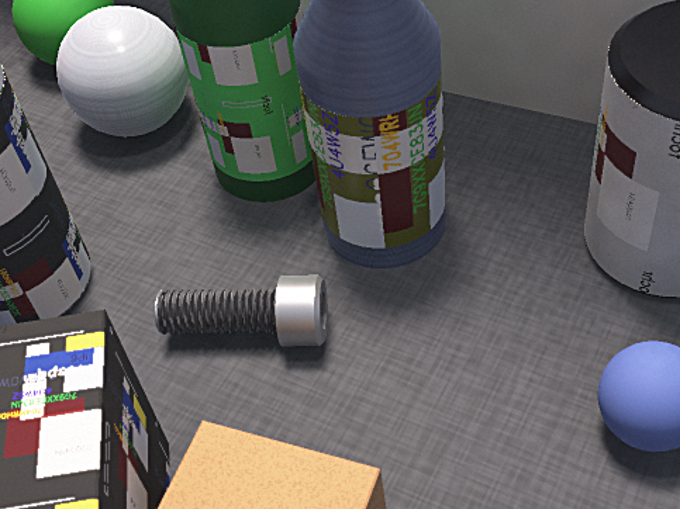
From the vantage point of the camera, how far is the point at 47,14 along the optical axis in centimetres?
54.3

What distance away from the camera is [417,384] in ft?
1.375

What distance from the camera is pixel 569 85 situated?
0.500 meters

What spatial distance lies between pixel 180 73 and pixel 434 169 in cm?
15.8

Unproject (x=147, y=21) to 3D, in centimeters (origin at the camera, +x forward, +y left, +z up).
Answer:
(50.5, 9.7, 11.7)

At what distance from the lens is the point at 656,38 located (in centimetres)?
38.1

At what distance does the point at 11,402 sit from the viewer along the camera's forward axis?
0.320 meters

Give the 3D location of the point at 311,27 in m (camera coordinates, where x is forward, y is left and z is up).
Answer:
(0.384, 0.011, 0.087)

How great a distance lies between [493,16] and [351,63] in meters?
0.140

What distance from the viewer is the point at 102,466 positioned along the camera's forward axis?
1.000 feet

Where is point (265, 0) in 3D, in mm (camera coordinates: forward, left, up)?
(416, 31, 106)

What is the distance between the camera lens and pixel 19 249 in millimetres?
421

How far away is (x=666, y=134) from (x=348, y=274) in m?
0.162

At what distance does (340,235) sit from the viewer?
0.457m

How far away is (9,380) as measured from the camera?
325mm
